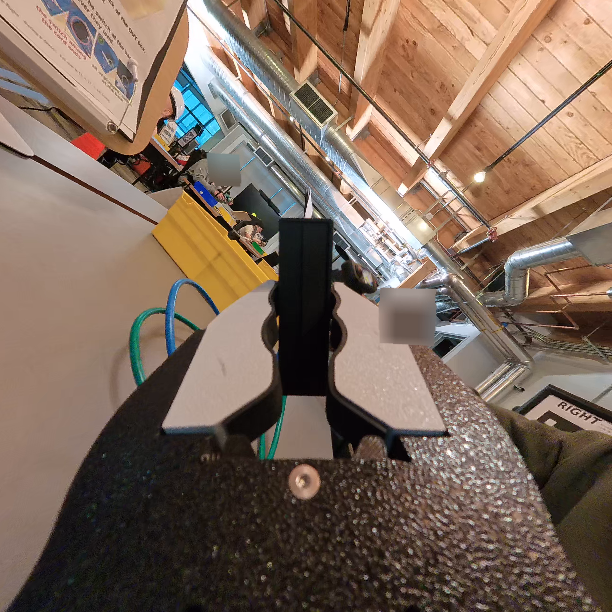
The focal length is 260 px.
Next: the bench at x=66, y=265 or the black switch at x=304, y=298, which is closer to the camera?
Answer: Pretty sure it's the black switch.
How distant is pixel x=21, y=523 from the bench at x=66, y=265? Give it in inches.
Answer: I'd say 8.2 in.
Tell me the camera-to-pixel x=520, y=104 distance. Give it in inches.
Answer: 91.3 in or so.
